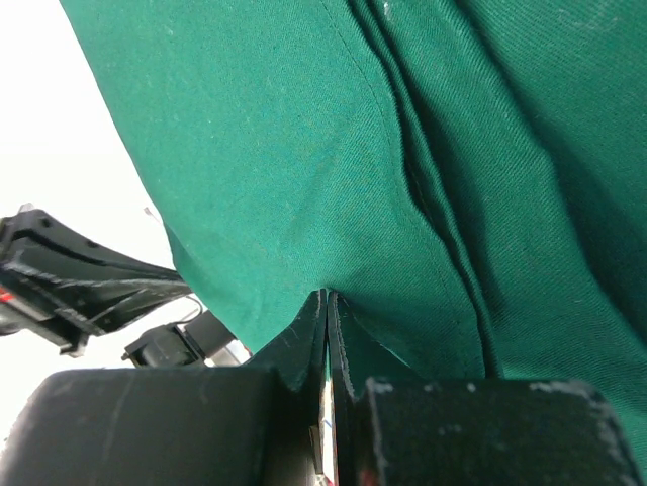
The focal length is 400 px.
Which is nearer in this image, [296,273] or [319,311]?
[319,311]

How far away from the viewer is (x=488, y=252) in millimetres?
98

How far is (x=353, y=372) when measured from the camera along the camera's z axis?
0.074 metres

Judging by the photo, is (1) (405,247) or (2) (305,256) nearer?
(1) (405,247)

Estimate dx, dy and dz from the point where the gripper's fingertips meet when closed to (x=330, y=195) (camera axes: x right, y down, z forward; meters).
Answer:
(0.001, -0.034, -0.026)

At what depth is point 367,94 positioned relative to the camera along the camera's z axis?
0.098 metres

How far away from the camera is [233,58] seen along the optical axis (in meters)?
0.132

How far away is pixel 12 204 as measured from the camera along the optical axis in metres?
0.592

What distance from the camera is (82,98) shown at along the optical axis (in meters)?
0.583

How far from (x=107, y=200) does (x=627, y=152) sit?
30.49 inches

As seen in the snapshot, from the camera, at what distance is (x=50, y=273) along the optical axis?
0.256m

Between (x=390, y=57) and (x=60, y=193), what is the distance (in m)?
0.709

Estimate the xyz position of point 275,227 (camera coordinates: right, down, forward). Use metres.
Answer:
(-0.022, -0.009, 0.159)

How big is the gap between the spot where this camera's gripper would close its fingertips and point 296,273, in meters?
0.019

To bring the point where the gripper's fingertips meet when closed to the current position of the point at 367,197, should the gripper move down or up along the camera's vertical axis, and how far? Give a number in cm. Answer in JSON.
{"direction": "up", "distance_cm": 3.2}

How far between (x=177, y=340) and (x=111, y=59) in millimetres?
437

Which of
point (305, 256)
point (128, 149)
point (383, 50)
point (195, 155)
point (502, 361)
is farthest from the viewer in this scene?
point (128, 149)

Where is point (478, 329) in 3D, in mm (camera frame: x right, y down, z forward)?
(40, 22, 109)

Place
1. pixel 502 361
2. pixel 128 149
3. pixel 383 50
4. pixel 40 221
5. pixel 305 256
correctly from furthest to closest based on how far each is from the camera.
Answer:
pixel 40 221
pixel 128 149
pixel 305 256
pixel 502 361
pixel 383 50

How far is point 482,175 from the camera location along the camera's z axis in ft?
0.295

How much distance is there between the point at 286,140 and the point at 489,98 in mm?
70

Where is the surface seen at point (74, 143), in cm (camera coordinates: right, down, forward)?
(-39.9, -16.4, 61.0)

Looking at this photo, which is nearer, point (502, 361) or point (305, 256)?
point (502, 361)

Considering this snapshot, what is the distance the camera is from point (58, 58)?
1.763 ft

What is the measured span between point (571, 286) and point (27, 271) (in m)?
0.292

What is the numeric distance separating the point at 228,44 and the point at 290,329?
0.095 meters

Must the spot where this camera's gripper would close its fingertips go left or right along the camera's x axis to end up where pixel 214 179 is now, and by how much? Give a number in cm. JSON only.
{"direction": "left", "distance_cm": 5.2}
